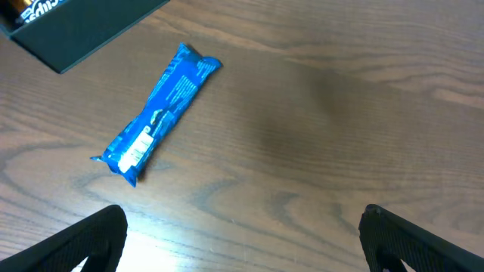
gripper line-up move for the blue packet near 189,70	left: 6.1 cm and up: 2.0 cm
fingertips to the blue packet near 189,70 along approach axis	22.3 cm
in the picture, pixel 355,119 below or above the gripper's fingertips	above
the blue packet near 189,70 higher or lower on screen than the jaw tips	higher
